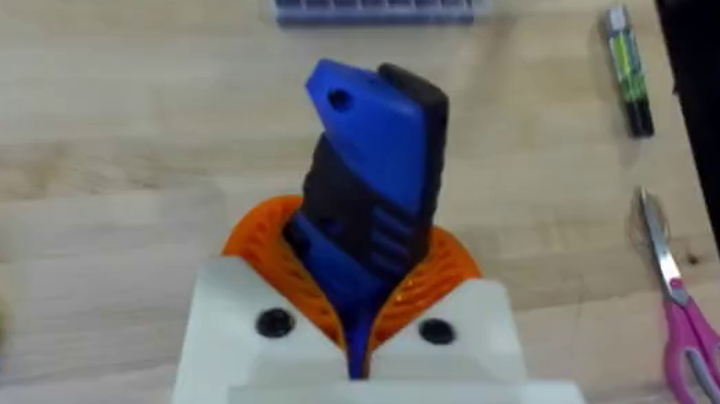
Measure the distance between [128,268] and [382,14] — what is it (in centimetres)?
29.2

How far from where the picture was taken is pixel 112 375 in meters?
0.370

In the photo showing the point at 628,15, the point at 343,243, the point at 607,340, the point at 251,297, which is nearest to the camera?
the point at 251,297

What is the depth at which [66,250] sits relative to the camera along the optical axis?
1.244 ft

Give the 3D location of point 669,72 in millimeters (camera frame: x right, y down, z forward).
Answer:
(308, -130, 508)

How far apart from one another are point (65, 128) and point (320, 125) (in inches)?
8.02

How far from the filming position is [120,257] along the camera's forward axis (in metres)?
0.385

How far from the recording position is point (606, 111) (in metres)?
0.488

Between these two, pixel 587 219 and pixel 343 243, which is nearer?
pixel 343 243

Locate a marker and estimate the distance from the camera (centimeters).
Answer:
[629, 70], 48.6 centimeters

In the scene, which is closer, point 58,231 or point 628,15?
point 58,231

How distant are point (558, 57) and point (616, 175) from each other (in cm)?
12.5

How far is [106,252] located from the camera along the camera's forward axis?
384 mm

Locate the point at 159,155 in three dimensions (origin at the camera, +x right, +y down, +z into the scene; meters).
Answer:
(-0.163, -0.037, 0.404)

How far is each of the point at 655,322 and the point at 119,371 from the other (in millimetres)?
452

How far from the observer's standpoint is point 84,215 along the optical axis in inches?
15.19

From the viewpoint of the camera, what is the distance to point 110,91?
0.405m

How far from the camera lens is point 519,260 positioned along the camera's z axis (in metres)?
0.446
